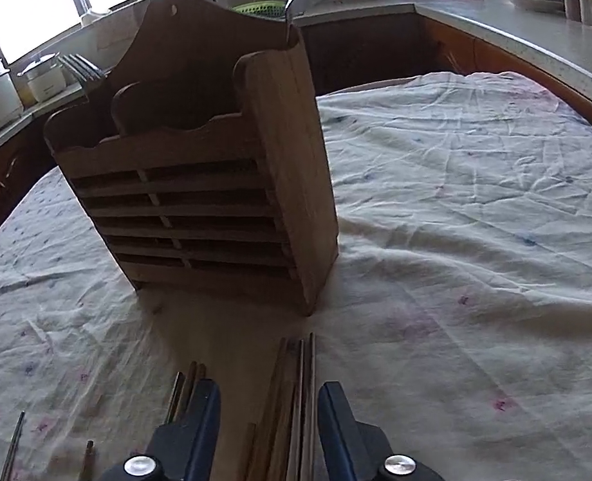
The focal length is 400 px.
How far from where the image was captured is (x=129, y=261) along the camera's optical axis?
9.36 inches

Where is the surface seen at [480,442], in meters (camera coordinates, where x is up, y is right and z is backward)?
(-0.077, 0.075, -0.130)

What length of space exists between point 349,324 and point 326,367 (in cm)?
2.7

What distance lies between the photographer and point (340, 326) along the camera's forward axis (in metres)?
0.195

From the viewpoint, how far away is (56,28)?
1555mm

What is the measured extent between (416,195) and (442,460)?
18.3cm

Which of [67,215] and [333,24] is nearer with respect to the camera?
[67,215]

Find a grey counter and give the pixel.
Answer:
(579, 41)

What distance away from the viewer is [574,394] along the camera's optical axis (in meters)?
0.132

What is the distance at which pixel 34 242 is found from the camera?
1.201ft

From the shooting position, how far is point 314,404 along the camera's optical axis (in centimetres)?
16.2

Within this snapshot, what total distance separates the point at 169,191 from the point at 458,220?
17.3 cm

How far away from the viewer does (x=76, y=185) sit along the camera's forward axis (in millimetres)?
206

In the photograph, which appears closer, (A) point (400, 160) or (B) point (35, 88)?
(A) point (400, 160)

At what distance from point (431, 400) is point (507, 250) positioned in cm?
10.5

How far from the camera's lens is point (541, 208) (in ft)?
0.761

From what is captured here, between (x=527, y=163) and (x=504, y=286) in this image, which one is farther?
(x=527, y=163)

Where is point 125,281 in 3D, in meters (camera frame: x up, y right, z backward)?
(-0.028, -0.123, -0.266)
